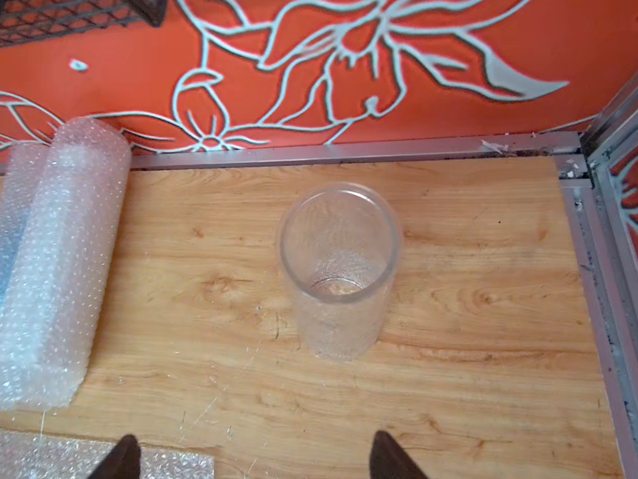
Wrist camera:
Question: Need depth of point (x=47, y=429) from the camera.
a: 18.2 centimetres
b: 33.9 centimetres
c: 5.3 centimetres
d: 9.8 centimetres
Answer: b

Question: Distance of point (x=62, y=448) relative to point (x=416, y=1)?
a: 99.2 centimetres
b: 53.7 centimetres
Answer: b

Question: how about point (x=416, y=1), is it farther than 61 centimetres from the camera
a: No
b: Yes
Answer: a

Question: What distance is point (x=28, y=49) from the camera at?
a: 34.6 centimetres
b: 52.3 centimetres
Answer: a

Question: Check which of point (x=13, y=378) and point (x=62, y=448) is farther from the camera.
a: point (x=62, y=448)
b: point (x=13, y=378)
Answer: a

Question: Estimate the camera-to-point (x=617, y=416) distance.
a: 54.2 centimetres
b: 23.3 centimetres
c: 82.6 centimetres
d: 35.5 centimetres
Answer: d

